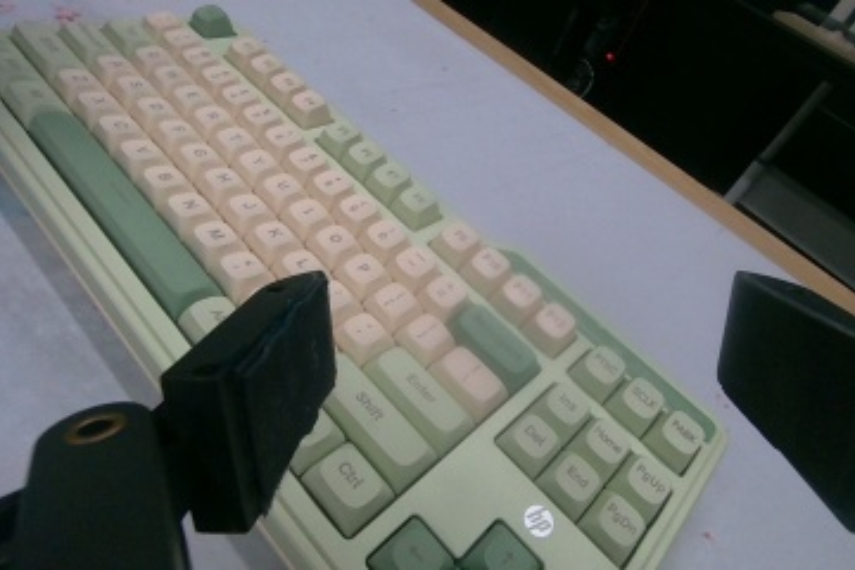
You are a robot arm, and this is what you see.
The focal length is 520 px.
the Ctrl key at 347,490 depth estimate (meters): 0.15
estimated width of the Ctrl key at 347,490 (meters): 0.02
the space bar at 162,264 ↔ the Ctrl key at 347,490 distance (meters): 0.10
